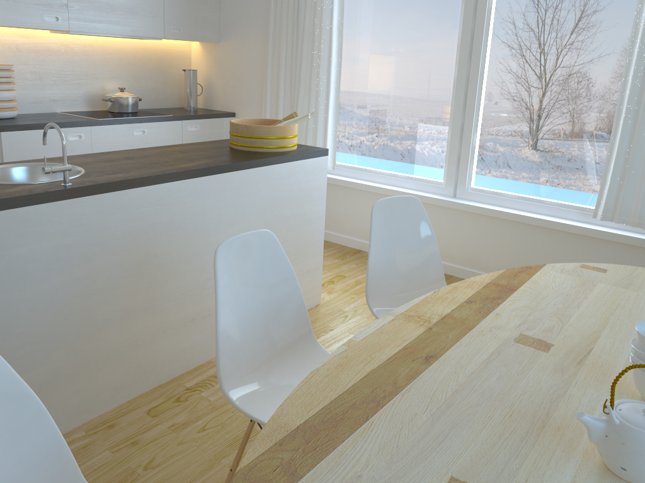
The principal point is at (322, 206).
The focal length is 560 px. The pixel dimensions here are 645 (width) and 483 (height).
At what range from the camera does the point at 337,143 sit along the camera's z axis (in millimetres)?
4490

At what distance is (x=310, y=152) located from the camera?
303 centimetres

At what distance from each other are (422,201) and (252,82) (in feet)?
6.15

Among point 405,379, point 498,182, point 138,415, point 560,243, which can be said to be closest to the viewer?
point 405,379

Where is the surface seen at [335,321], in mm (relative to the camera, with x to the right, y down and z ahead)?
(73, 655, 3164)

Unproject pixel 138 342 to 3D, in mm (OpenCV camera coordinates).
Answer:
(-771, 570, 2334)

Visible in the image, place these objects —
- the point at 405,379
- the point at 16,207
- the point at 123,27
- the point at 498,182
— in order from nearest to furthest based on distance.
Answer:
the point at 405,379, the point at 16,207, the point at 498,182, the point at 123,27

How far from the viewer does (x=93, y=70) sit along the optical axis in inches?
176

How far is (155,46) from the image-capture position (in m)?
4.89

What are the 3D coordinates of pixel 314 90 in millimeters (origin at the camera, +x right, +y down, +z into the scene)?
(-61, -893, 4303)

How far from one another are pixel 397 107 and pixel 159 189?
2.30m

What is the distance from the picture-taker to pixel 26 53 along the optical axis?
4.04 metres

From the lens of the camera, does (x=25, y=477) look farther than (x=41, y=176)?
No

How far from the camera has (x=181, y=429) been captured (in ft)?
7.17

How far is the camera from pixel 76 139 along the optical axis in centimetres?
384

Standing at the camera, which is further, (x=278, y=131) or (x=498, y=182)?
(x=498, y=182)

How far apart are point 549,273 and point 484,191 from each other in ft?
6.09

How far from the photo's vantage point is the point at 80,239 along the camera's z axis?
80.0 inches

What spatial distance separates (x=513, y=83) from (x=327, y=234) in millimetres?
1860

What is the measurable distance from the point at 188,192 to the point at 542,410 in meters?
1.67

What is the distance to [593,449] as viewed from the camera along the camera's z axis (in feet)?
3.51

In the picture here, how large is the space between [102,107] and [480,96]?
300cm

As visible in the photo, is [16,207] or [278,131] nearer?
[16,207]
